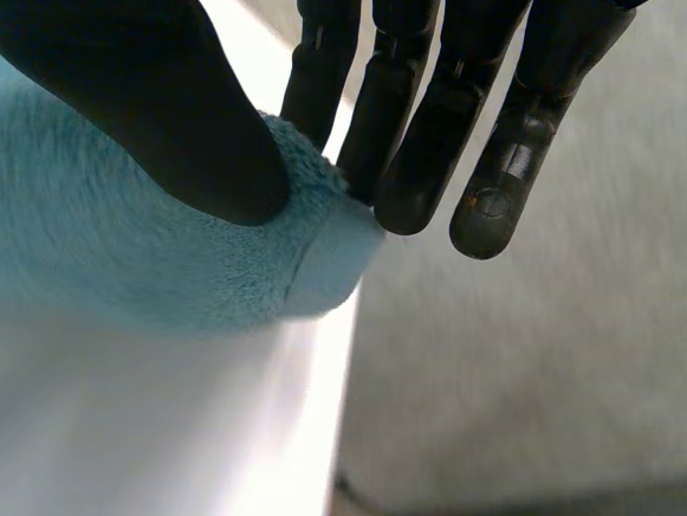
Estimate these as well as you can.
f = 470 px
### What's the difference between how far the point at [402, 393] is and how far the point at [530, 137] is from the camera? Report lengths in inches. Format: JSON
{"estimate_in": 27.3}

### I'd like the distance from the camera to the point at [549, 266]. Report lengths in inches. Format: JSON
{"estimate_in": 26.0}

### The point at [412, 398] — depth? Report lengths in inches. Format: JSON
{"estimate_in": 31.9}

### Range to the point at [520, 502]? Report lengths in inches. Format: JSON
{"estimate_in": 35.0}

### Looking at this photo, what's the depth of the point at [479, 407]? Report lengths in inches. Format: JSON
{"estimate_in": 31.8}

